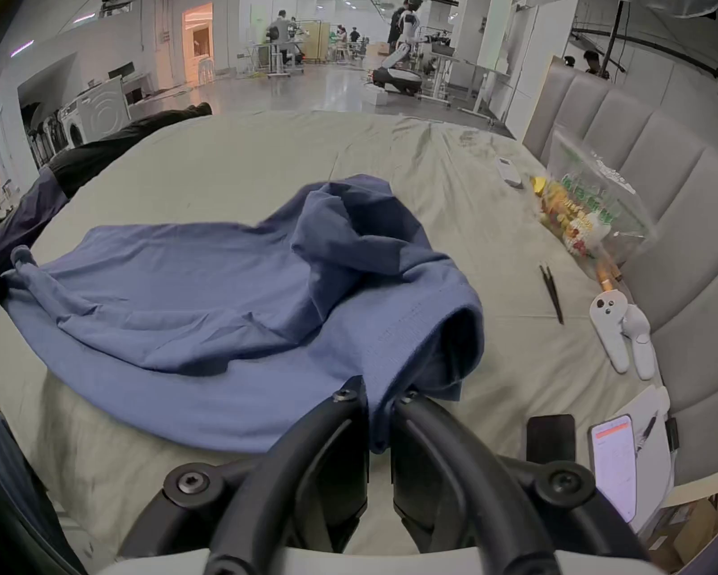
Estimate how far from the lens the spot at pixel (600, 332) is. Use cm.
26.1 cm
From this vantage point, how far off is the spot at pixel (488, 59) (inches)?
85.3 in
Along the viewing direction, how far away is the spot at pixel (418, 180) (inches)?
18.1 in
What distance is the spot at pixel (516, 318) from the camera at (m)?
0.286 m
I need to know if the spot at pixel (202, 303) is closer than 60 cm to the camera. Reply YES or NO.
YES
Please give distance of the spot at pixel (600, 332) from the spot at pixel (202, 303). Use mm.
541 mm
